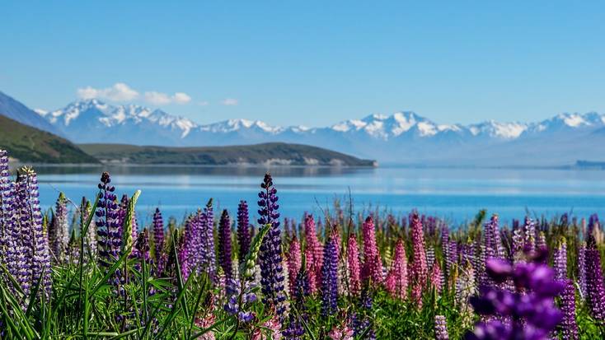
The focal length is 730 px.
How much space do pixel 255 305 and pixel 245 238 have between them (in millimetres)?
1140

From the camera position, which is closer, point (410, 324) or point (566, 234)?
point (410, 324)

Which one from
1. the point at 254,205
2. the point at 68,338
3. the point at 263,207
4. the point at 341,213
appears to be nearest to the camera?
the point at 68,338

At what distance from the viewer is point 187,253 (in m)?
10.3

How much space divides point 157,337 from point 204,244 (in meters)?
6.18

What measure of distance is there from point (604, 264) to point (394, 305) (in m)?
8.08

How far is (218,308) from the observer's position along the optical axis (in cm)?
701

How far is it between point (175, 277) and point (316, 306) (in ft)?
11.0

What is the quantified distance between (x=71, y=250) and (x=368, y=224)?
16.6 feet

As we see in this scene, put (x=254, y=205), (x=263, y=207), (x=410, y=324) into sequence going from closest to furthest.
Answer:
(x=263, y=207) < (x=410, y=324) < (x=254, y=205)

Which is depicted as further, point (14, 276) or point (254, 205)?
point (254, 205)

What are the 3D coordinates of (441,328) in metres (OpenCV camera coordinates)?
(1.08, 1.24, 5.71)

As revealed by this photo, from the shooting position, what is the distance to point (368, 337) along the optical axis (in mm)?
7137

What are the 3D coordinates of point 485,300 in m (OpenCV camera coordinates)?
(0.45, 0.32, 1.82)

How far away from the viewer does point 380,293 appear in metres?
11.2

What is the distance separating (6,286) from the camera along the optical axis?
5.91 m

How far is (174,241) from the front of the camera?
523cm

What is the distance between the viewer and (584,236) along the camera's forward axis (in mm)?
26234

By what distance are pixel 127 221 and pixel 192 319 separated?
77cm

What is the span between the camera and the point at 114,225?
5.52 m

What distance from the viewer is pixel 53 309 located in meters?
5.48

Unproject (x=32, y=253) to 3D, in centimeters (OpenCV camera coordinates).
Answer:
(-237, 74, 645)

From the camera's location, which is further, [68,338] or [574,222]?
[574,222]
